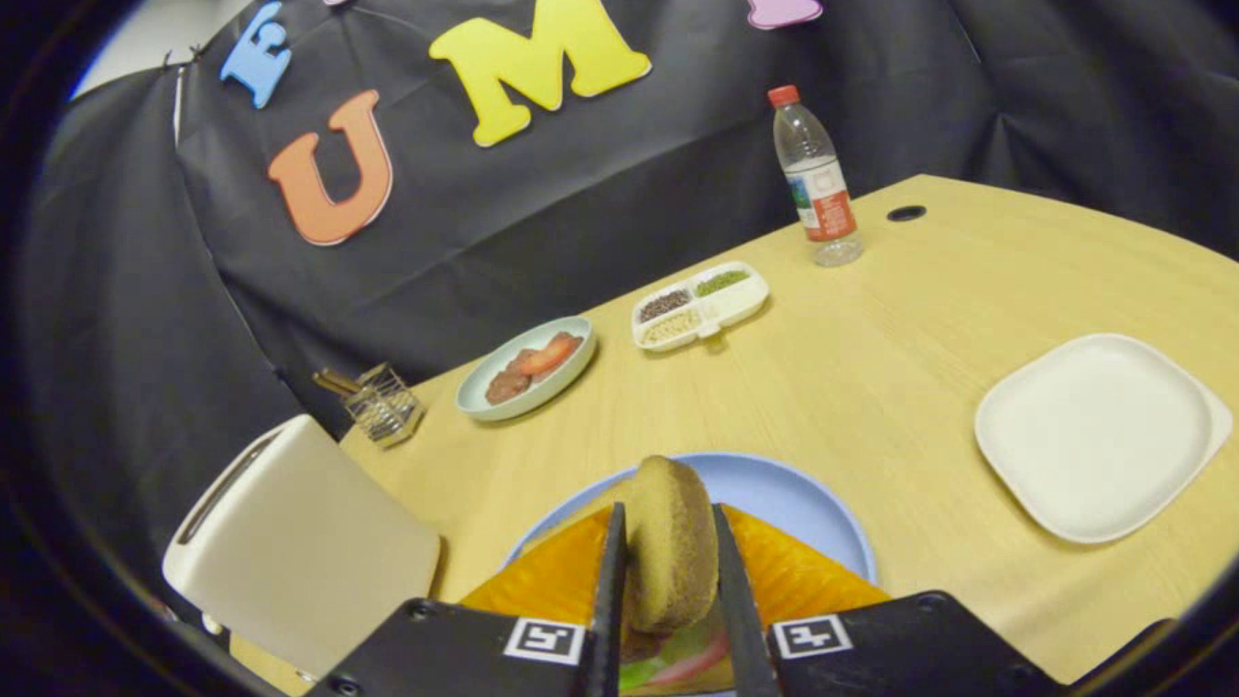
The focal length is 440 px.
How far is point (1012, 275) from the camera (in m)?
0.32
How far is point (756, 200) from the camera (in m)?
0.79
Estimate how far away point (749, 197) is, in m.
0.79
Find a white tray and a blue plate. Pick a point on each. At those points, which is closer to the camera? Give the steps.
White tray: pixel (728, 304), depth ≈ 49.3 cm
Blue plate: pixel (758, 485), depth ≈ 22.0 cm
Compare the depths: 22.0 < 49.3
Answer: blue plate
